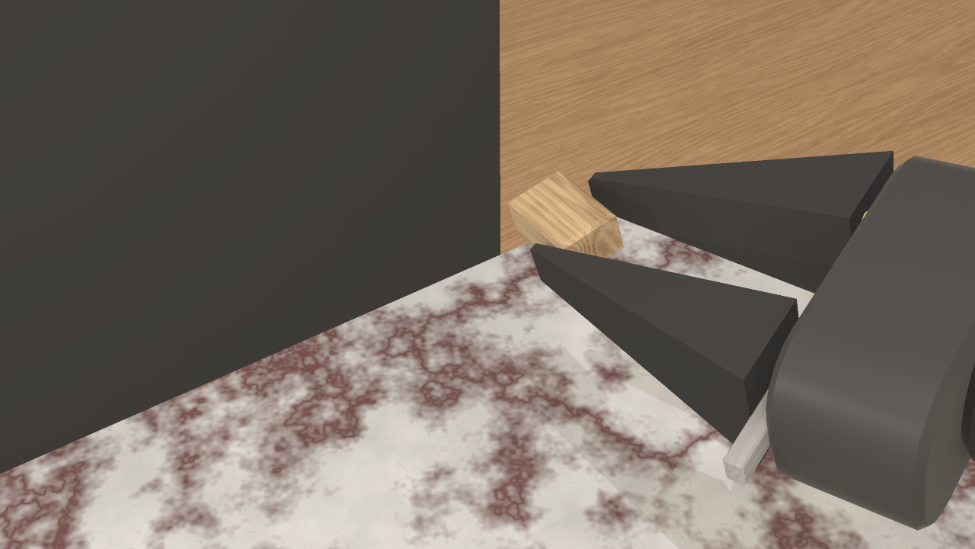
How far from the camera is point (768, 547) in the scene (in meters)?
0.534

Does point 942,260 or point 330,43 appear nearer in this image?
point 942,260

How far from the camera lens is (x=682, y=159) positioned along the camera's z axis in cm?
216.9

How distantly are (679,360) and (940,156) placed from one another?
2.078m

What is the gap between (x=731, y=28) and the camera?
2.609m

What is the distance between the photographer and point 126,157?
782 mm

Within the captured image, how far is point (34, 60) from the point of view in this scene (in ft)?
2.312

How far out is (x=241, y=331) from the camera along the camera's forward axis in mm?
939

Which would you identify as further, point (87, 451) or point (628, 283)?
point (87, 451)

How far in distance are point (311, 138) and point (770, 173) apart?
592 mm

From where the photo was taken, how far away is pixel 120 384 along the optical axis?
893 millimetres

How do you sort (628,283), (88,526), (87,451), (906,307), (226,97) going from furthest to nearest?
(226,97) → (87,451) → (88,526) → (628,283) → (906,307)

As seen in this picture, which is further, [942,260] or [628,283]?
[628,283]

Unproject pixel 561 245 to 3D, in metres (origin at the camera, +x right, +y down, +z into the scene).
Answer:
(0.024, -0.009, 0.346)

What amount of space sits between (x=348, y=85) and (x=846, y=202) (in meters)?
0.609

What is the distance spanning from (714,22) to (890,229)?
247.2 cm

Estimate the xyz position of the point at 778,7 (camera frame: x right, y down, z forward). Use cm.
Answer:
(74.6, -68.3, 269.5)

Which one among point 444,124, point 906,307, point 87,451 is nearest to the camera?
point 906,307

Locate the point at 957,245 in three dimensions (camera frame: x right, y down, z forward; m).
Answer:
(0.123, -0.008, 0.276)

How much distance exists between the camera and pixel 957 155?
216.9 centimetres

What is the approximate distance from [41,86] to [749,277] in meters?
0.494

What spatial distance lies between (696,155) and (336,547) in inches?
69.40

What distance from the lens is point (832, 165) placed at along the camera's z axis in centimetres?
32.3
